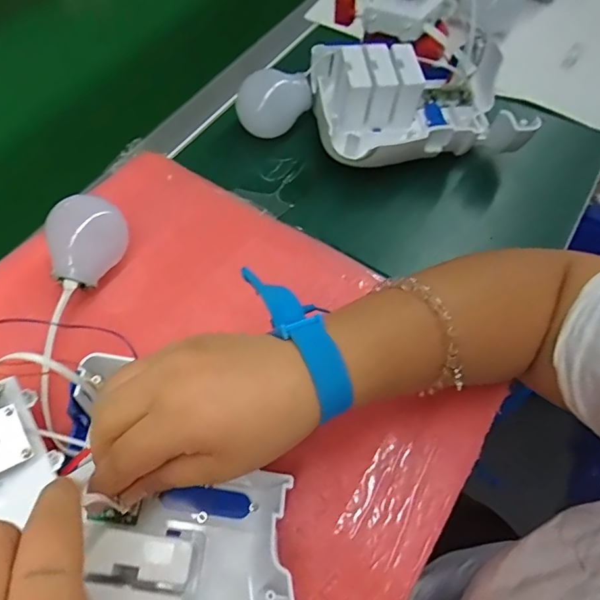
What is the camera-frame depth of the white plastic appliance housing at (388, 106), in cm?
44.4
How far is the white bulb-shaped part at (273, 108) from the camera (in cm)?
45.8
